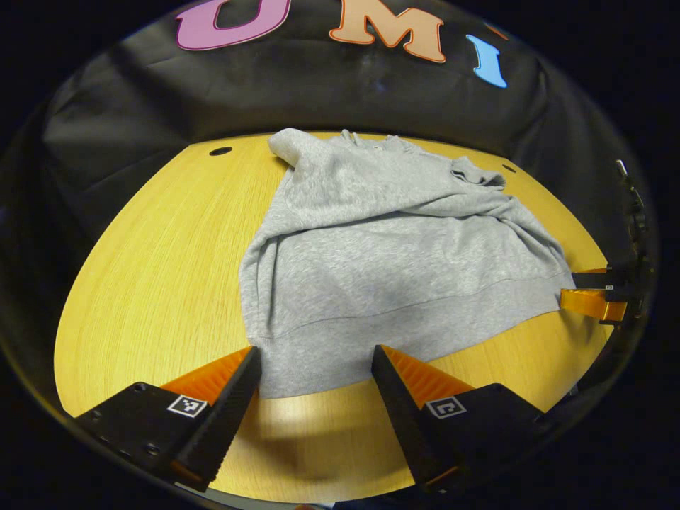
Input: Tell me if point (x=176, y=270) is farther away than point (x=501, y=344). True or false?
Output: true
Input: Need depth of point (x=347, y=246) from the camera. Round it.
Output: 21 cm
Input: Can you tell how much farther the camera is from point (x=489, y=140) than from point (x=265, y=259)? Round it.
Output: 35 cm
Input: Compute the depth of point (x=224, y=297) in camera coordinates. Round it.
Output: 17 cm
Input: Say the depth of point (x=399, y=234). Round it.
Output: 23 cm
Input: Point (x=224, y=297) and point (x=489, y=140): distance? Round it.
Output: 84 cm
